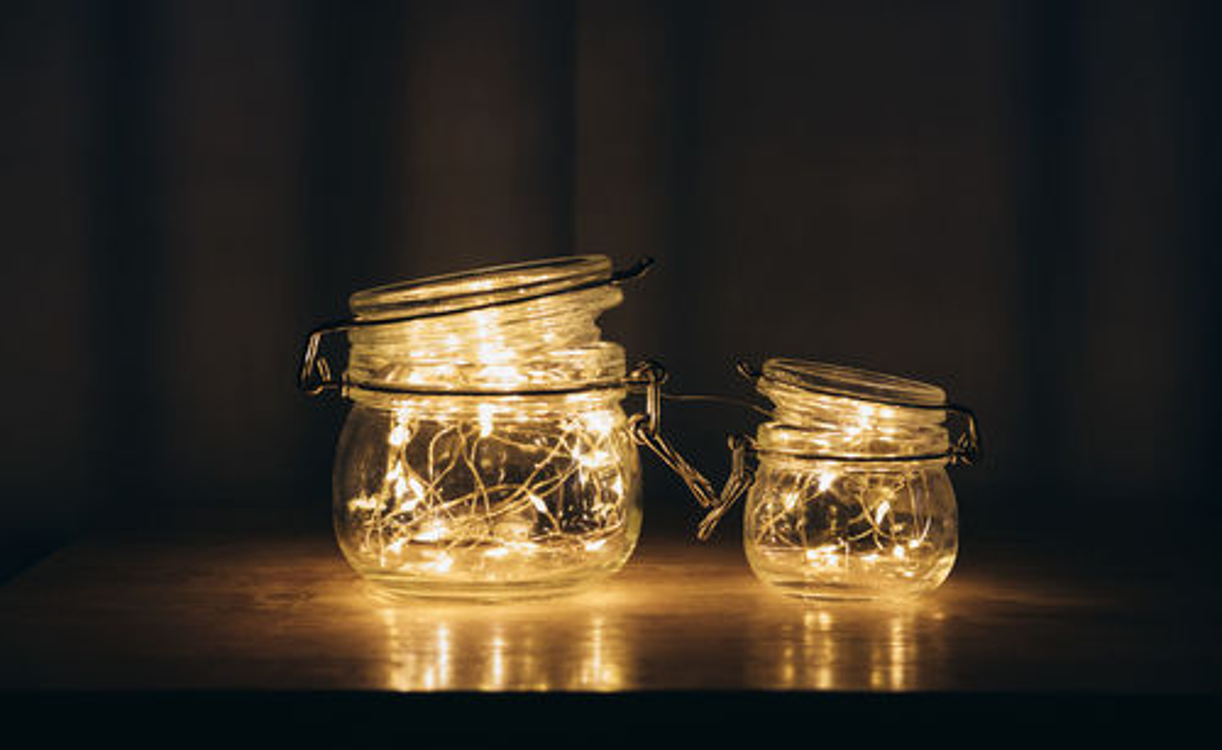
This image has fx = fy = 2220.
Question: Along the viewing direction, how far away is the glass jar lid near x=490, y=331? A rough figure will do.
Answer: Estimated at 28 inches.

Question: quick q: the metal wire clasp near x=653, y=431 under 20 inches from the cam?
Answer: no

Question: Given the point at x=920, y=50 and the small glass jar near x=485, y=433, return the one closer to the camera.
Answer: That's the small glass jar near x=485, y=433.

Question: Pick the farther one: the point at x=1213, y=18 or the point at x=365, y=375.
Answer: The point at x=1213, y=18 is more distant.

